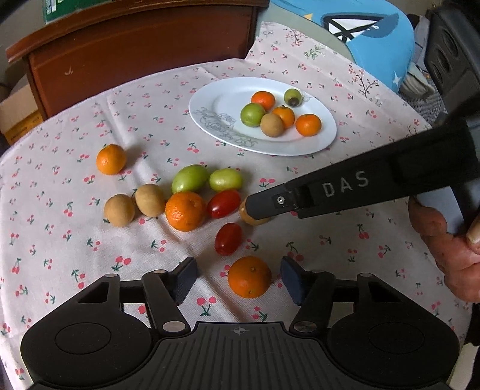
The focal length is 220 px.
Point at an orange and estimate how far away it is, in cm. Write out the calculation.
Location: (250, 277)
Edges: (234, 293), (264, 262)
Span in pixels = √((264 - 234)² + (293 - 262)²) = 43 px
True span ≈ 3.0 cm
Depth = focal length · true span / span in pixels = 220 · 3.0 / 43 = 15.3 cm
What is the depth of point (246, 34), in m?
0.380
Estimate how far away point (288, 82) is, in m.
0.378
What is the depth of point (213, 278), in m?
0.161
